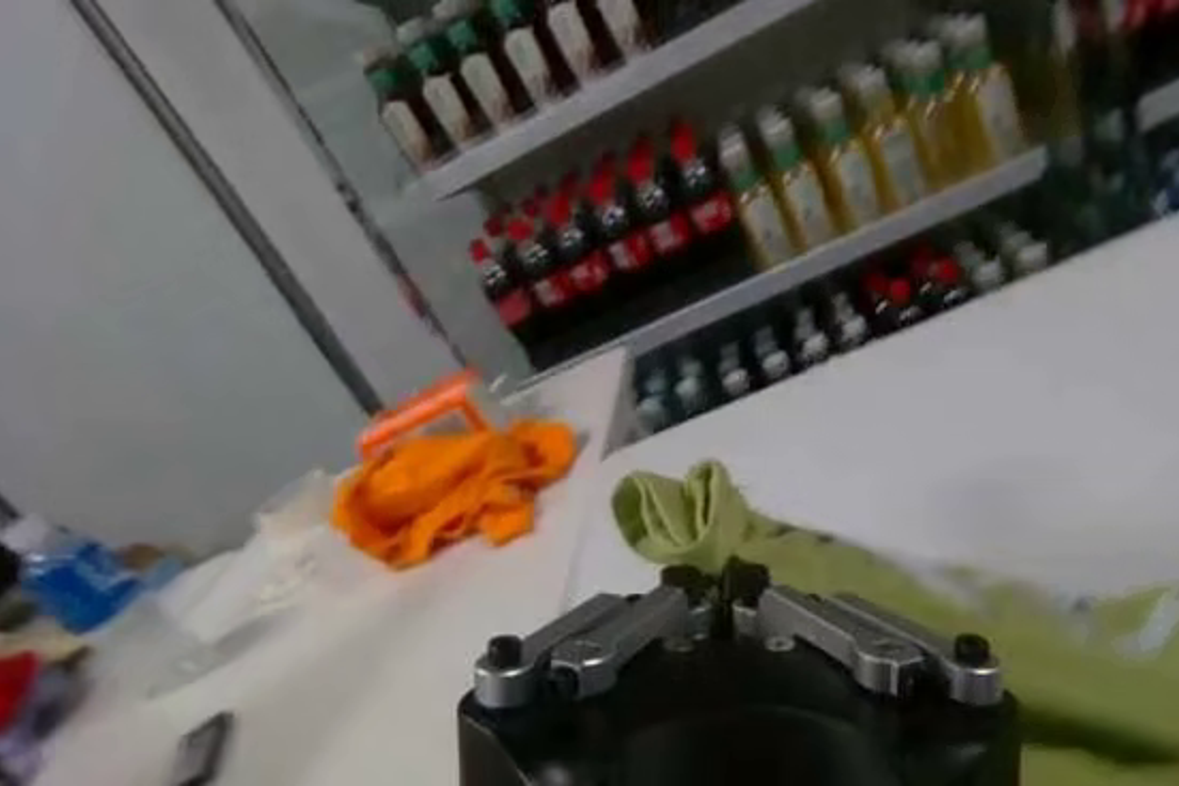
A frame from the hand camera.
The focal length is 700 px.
Depth of the fabric seen at x=445, y=488 from the viewer?
Maybe 70 centimetres.
The fabric seen at x=445, y=488 — how long is it?
Best guess, 24 centimetres.
